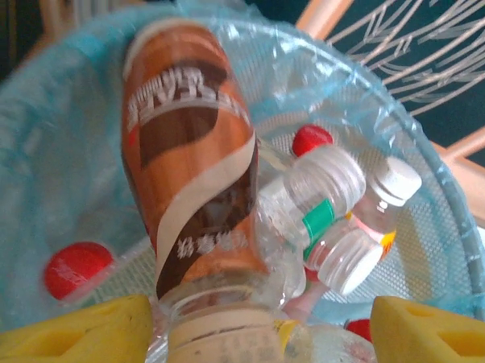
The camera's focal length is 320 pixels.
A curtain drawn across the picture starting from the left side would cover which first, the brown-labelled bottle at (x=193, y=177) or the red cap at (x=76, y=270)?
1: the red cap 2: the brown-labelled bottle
1

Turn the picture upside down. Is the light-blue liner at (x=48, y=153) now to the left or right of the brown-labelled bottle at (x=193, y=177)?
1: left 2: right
2

